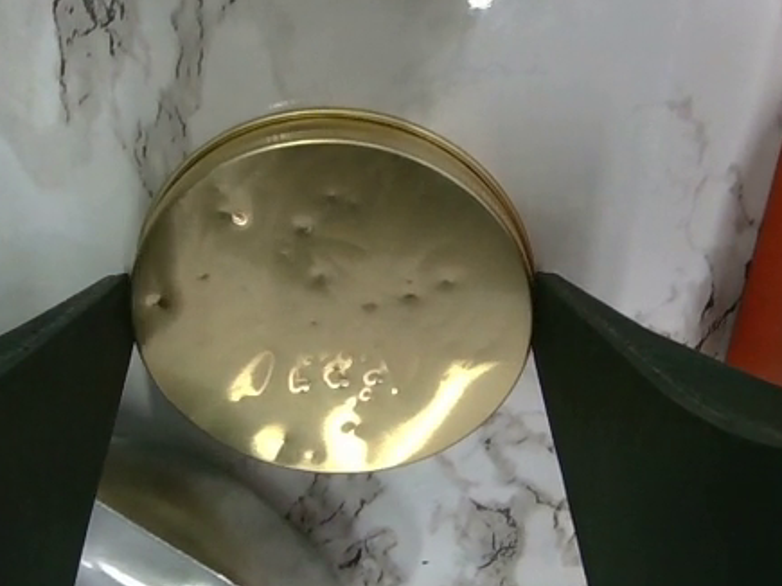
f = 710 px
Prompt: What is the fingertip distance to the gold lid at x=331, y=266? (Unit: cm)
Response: 1.6

